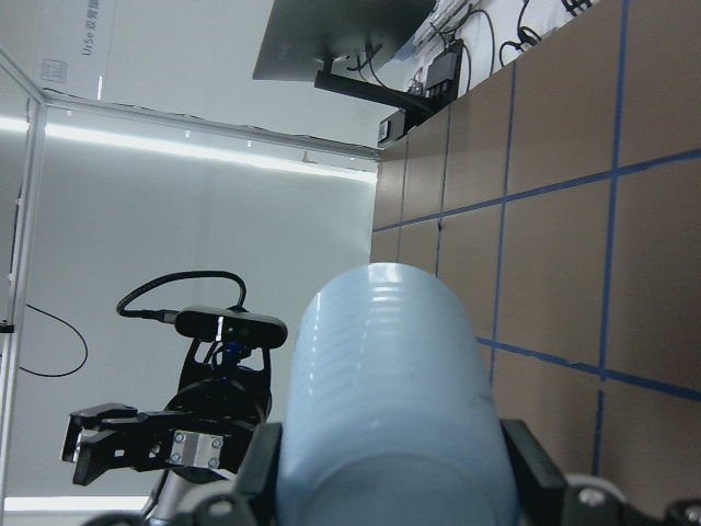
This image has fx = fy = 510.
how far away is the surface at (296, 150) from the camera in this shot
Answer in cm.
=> I'd say 156.7 cm.
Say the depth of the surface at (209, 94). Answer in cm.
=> Looks like 207.4 cm.
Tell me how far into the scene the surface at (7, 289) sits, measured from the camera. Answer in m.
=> About 1.327 m.
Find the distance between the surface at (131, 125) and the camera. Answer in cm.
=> The camera is 142.1 cm from the surface at (131, 125).
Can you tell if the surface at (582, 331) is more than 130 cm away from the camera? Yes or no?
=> no
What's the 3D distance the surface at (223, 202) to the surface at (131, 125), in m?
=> Roughly 0.369 m in a straight line.
